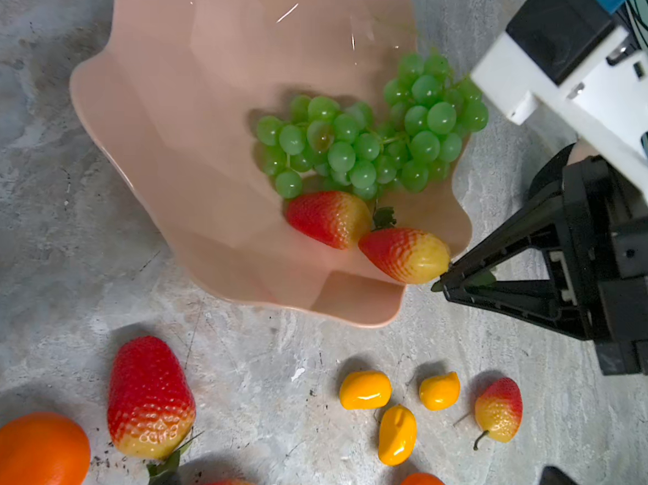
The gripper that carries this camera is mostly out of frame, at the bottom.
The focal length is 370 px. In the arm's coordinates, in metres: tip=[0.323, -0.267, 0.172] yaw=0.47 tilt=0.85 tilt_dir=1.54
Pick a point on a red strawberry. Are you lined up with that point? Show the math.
Red strawberry: pixel (152, 400)
Going straight down, the gripper lands at: (240, 419)
Gap right in the image ≈ -0.050 m
Gap up in the image ≈ 0.013 m
Image right, in the arm's axes = (cos(yaw), sin(yaw)) = (cos(0.47), sin(0.47)) = (0.892, 0.453)
Image up, in the arm's axes = (-sin(yaw), cos(yaw)) = (-0.453, 0.892)
Move = gap right × image right + gap up × image up = -0.050 × (0.892, 0.453) + 0.013 × (-0.453, 0.892) = (-0.050, -0.011) m
Goal = tip + move = (0.323, -0.267) + (-0.050, -0.011) = (0.273, -0.278) m
Distance to move = √((-0.050)² + (-0.011)²) = 0.051 m
Lined up (within 0.02 m)? 0.051 ≥ 0.02, so no
